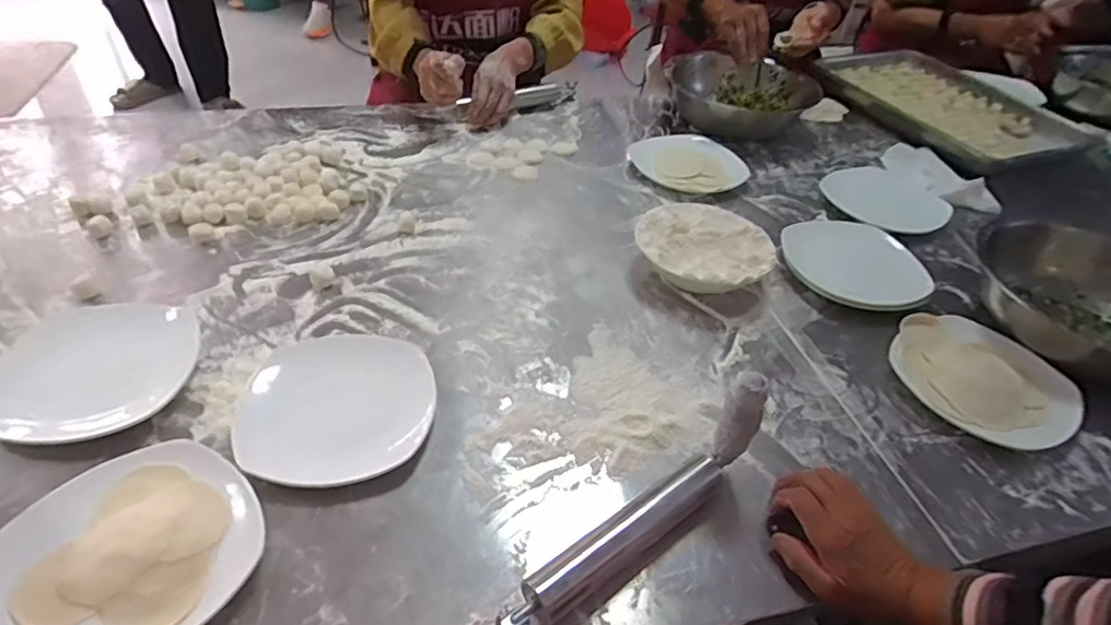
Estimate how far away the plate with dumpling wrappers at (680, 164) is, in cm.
104.5
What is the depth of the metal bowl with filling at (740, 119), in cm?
124.1
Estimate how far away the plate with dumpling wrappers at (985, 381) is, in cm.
71.9
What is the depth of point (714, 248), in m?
0.787
